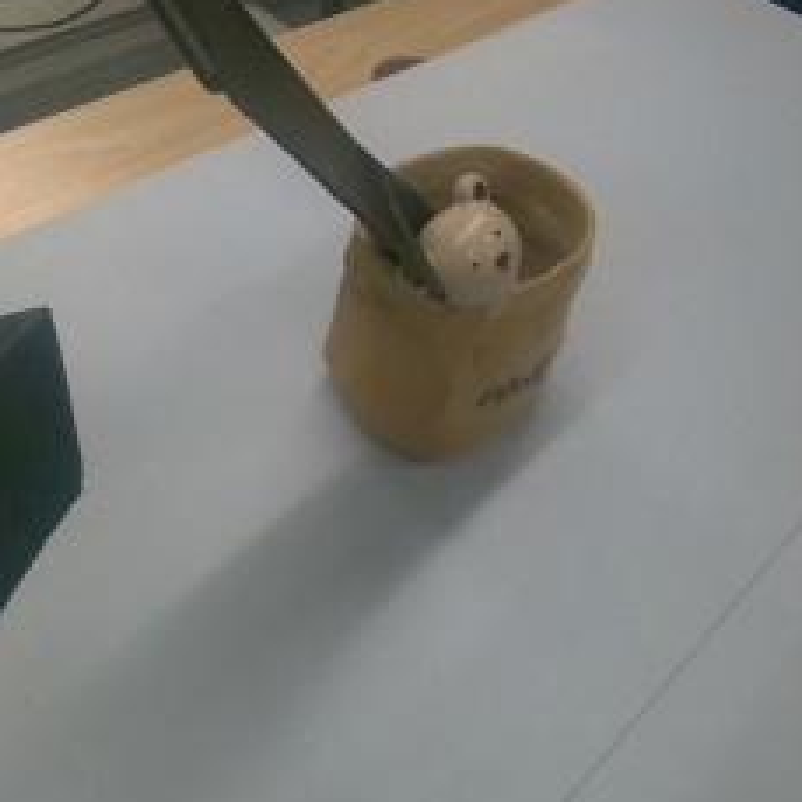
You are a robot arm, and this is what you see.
1. What gripper opening do I need for the cream bear figurine (centimetres)? No need to be exact. Format: JSON
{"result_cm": 2}
